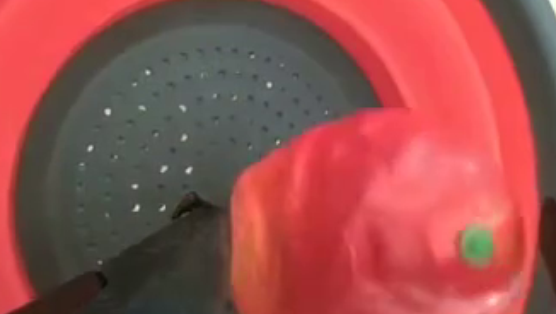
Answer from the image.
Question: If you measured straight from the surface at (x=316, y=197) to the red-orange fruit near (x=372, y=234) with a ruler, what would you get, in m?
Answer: approximately 0.014 meters

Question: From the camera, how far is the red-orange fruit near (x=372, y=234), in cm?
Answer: approximately 10.7 centimeters

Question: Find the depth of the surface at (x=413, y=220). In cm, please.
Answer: approximately 10.6 centimeters

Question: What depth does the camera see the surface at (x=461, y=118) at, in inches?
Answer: approximately 7.6 inches

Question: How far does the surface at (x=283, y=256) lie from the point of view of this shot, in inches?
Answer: approximately 4.6 inches

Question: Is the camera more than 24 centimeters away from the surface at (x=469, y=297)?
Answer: nope

